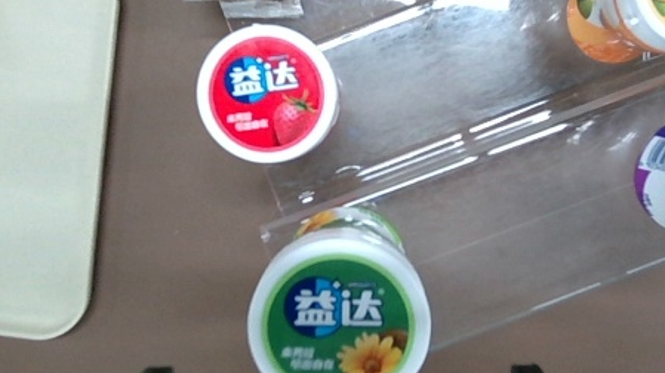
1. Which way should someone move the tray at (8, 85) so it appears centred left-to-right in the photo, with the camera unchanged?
right
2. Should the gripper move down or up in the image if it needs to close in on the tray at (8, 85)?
up
